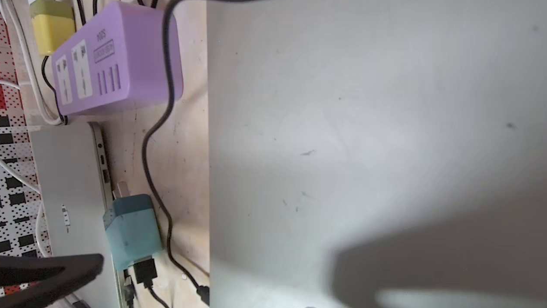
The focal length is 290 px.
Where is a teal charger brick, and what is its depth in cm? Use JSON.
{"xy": [132, 230], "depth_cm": 21.7}
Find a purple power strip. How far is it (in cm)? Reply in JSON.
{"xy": [109, 71], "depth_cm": 17.4}
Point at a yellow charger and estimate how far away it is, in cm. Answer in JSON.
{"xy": [51, 13], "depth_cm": 27.5}
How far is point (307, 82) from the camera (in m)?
0.103
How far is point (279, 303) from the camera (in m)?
0.130
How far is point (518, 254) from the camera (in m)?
0.071
